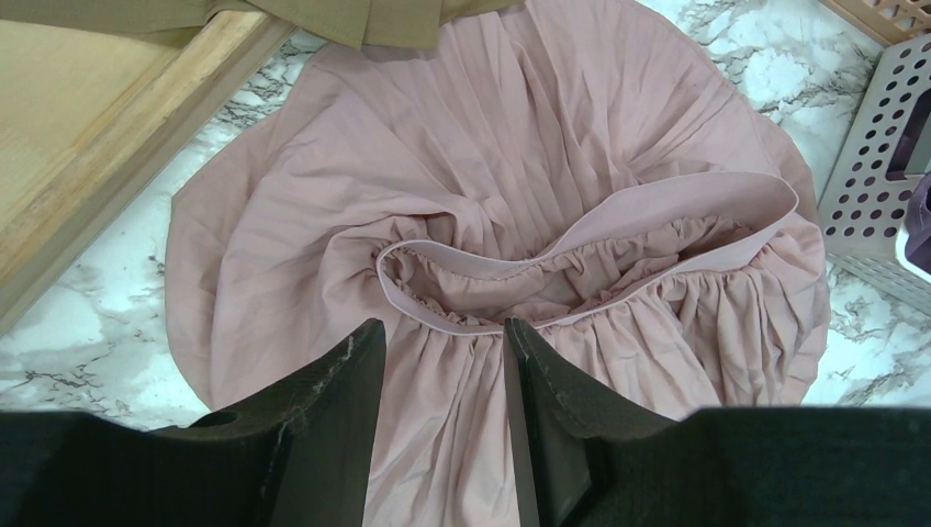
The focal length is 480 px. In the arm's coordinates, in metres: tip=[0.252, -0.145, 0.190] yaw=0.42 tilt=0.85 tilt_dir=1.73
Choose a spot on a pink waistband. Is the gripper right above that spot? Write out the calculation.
Pink waistband: pixel (751, 198)
Where the gripper would land: (401, 295)
Gap right in the image ~ 0.212 m
Gap up in the image ~ 0.053 m
Image right, in the arm's axes = (cos(yaw), sin(yaw)) = (cos(0.42), sin(0.42)) = (0.913, 0.408)
Image up, in the arm's axes = (-sin(yaw), cos(yaw)) = (-0.408, 0.913)
Move = gap right * image right + gap up * image up = 0.212 * (0.913, 0.408) + 0.053 * (-0.408, 0.913) = (0.172, 0.135) m
Target = tip + move = (0.252, -0.145) + (0.172, 0.135) = (0.424, -0.010) m
Length of the move = sqrt(0.172**2 + 0.135**2) = 0.219 m
Lined up (within 0.02 m)? 0.219 >= 0.02, so no
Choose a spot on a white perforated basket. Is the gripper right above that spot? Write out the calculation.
White perforated basket: pixel (864, 200)
Where the gripper would land: (401, 295)
Gap right in the image ~ 0.378 m
Gap up in the image ~ 0.059 m
Image right, in the arm's axes = (cos(yaw), sin(yaw)) = (cos(0.42), sin(0.42)) = (0.913, 0.408)
Image up, in the arm's axes = (-sin(yaw), cos(yaw)) = (-0.408, 0.913)
Move = gap right * image right + gap up * image up = 0.378 * (0.913, 0.408) + 0.059 * (-0.408, 0.913) = (0.321, 0.208) m
Target = tip + move = (0.252, -0.145) + (0.321, 0.208) = (0.573, 0.063) m
Length of the move = sqrt(0.321**2 + 0.208**2) = 0.382 m
Lined up (within 0.02 m)? 0.382 >= 0.02, so no
